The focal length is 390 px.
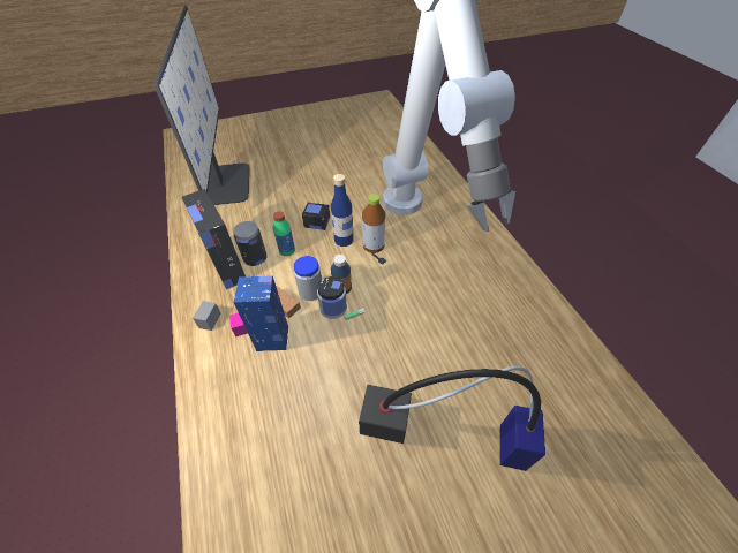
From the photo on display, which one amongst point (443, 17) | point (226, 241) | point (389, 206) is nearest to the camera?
point (443, 17)

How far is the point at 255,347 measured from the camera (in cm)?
94.2

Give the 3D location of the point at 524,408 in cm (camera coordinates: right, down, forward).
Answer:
(29.6, 25.2, 74.3)

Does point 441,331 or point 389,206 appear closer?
point 441,331

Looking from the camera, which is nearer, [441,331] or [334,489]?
[334,489]

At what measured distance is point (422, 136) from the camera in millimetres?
1054

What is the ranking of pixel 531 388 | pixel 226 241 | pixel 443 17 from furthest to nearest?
pixel 226 241 → pixel 443 17 → pixel 531 388

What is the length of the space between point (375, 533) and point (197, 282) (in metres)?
0.771

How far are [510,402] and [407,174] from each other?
0.686 m

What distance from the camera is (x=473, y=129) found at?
746mm

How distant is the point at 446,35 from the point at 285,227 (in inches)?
23.82

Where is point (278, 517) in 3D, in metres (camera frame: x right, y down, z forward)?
(-0.170, 0.455, 0.734)

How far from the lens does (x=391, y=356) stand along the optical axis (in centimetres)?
94.7

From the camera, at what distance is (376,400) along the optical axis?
2.605 feet

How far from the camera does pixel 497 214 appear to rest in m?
2.490

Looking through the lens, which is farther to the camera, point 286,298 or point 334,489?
point 286,298

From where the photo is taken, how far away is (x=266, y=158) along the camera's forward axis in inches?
58.25

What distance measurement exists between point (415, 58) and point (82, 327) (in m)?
2.040

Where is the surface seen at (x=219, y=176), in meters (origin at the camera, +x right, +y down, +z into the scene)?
(-0.514, -0.343, 1.341)

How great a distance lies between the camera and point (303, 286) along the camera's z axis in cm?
99.9

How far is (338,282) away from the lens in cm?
96.8

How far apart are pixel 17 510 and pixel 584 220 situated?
3.098 metres

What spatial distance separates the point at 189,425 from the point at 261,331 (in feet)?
0.815
